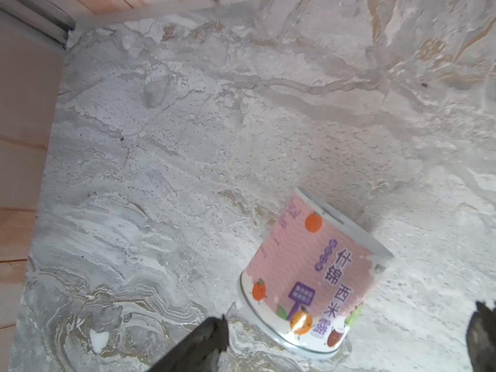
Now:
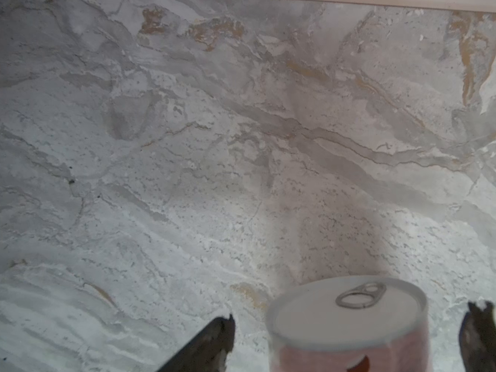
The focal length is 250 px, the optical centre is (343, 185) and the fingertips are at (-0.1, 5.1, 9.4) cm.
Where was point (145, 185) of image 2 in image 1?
[164, 134]
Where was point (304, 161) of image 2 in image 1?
[263, 102]
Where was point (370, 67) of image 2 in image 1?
[305, 31]
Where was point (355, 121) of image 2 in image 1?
[297, 69]
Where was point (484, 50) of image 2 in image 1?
[386, 2]
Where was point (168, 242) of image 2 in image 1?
[178, 169]
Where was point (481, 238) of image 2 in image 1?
[393, 135]
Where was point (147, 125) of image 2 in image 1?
[165, 96]
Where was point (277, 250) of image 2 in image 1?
[247, 164]
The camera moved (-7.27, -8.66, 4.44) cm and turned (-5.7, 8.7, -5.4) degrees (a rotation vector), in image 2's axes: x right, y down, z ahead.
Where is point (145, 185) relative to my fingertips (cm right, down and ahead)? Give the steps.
Match in image 1: (164, 134)
Lens distortion: small
Without the rotation = (164, 134) rotated by (5.7, -8.7, 5.4) degrees = (100, 77)
Shift in y = 77 - 185 = -108 px
Pixels from centre = 77 - 185 = -108 px
Depth = (focal length × move down - pixels from centre × move ahead) / shift = (250 × (-8.66) - (-108) × 4.44) / (-108) = (-2165 - (-479.52)) / (-108) = -1685.48 / (-108) = 15.6 cm
Right of the camera = (x - centre x) × depth / focal length = (145 - 343) × 15.6 / 250 = -12.4 cm
Down from the camera = (y - centre y) × depth / focal length = (185 - 185) × 15.6 / 250 = 0.0 cm
Offset = (right, down, depth) - fingertips = (-12.4, 0.0, 15.6) - (-0.1, 5.1, 9.4) = (-12.3, -5.1, 6.2) cm
Between the fingers? no
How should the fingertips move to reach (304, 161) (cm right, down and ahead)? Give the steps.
Match in image 1: (263, 102)
Lens distortion: small
Without the rotation = (263, 102) rotated by (5.7, -8.7, 5.4) degrees = (225, 57)
Shift in y = 57 - 161 = -104 px
Pixels from centre = 57 - 185 = -128 px
Depth = (focal length × move down - pixels from centre × move ahead) / shift = (250 × (-8.66) - (-128) × 4.44) / (-104) = (-2165 - (-568.32)) / (-104) = -1596.68 / (-104) = 15.4 cm
Right of the camera ≈ -2.4 cm
Down from the camera ≈ -1.3 cm
Offset = (right, down, depth) - fingertips = (-2.4, -1.3, 15.4) - (-0.1, 5.1, 9.4) = (-2.3, -6.4, 6.0) cm
Between the fingers? no
